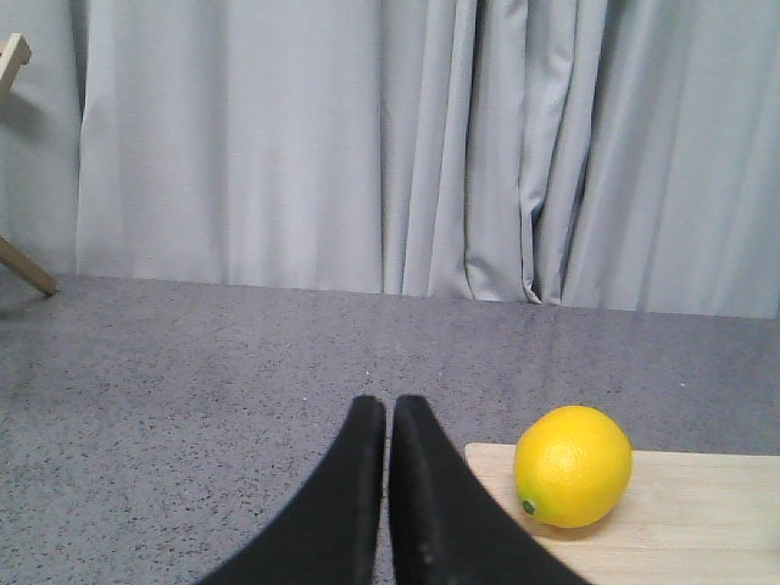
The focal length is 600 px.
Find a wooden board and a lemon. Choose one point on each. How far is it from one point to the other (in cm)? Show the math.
Wooden board: at (695, 521), depth ≈ 40.2 cm
Lemon: at (575, 456), depth ≈ 36.5 cm
Gap across the image ≈ 10.5 cm
Depth gap = 40.2 - 36.5 = 3.7 cm
Distance = sqrt(gap across the image^2 + depth gap^2) = sqrt(10.5^2 + 3.7^2) = 11.1 cm
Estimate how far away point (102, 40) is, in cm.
65.0
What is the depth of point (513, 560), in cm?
6.6
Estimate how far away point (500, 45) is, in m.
0.656
